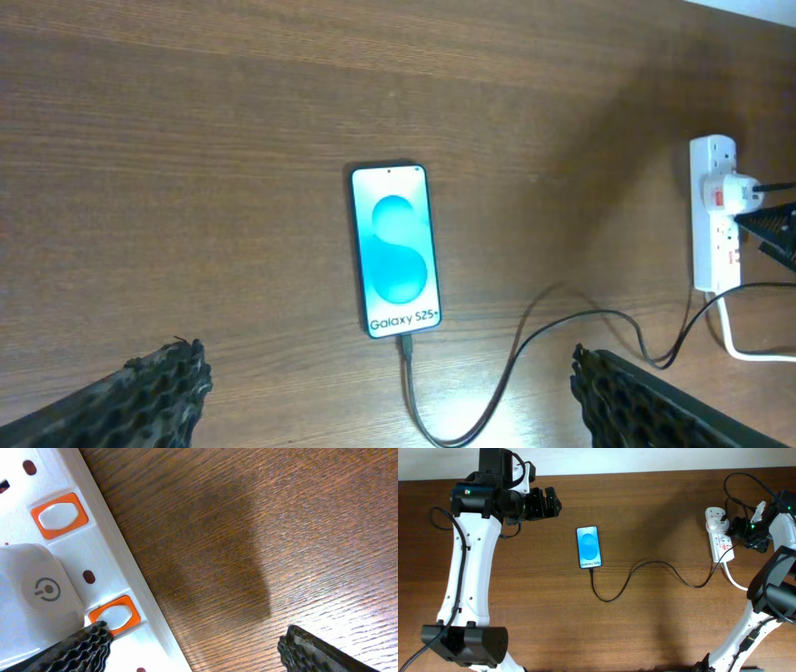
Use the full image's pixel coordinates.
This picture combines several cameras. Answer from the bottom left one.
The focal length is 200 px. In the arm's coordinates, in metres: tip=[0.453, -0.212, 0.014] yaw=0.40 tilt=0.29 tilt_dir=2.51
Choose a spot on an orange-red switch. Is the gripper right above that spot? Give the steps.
Orange-red switch: pixel (114, 616)
Where the gripper would land: (202, 613)
Offset right in the picture ≈ -0.041 m
Offset up in the picture ≈ 0.006 m
Picture right, in the arm's axes = (cos(yaw), sin(yaw)) = (cos(0.40), sin(0.40)) = (0.921, 0.389)
Picture up, in the arm's axes = (-sin(yaw), cos(yaw)) = (-0.389, 0.921)
Move = offset right · picture right + offset up · picture up = -0.041 · (0.921, 0.389) + 0.006 · (-0.389, 0.921) = (-0.040, -0.010) m
Target = tip + move = (0.453, -0.212) + (-0.040, -0.010) = (0.413, -0.222) m
Distance to move = √((-0.040)² + (-0.010)²) = 0.041 m
Lined up (within 0.02 m)? 0.041 ≥ 0.02, so no
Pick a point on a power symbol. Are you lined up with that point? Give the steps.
Power symbol: pixel (48, 589)
Where the gripper would land: (202, 613)
Offset right in the picture ≈ -0.052 m
Offset up in the picture ≈ 0.026 m
Picture right, in the arm's axes = (cos(yaw), sin(yaw)) = (cos(0.40), sin(0.40)) = (0.921, 0.389)
Picture up, in the arm's axes = (-sin(yaw), cos(yaw)) = (-0.389, 0.921)
Move = offset right · picture right + offset up · picture up = -0.052 · (0.921, 0.389) + 0.026 · (-0.389, 0.921) = (-0.058, 0.004) m
Target = tip + move = (0.453, -0.212) + (-0.058, 0.004) = (0.395, -0.208) m
Distance to move = √((-0.058)² + 0.004²) = 0.058 m
Lined up (within 0.02 m)? 0.058 ≥ 0.02, so no
